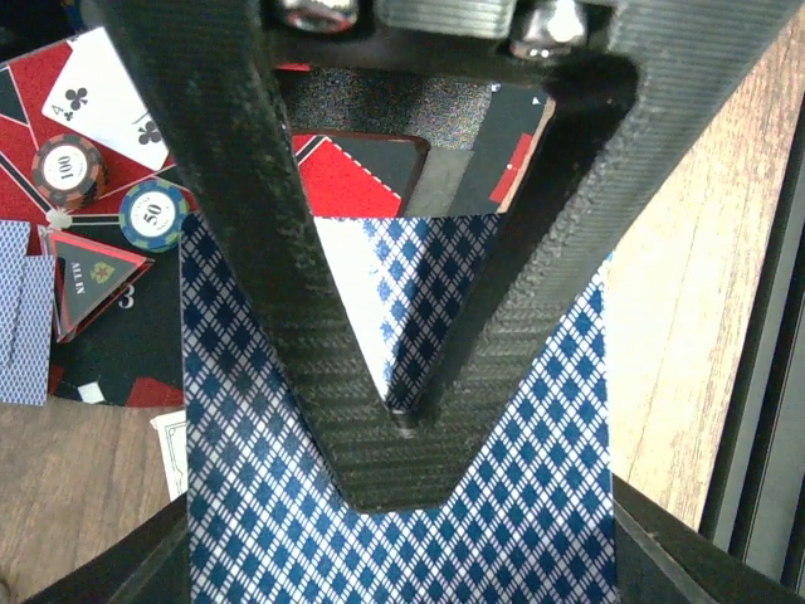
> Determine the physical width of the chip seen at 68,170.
4.2 centimeters
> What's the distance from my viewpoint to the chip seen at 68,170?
27.9 centimeters
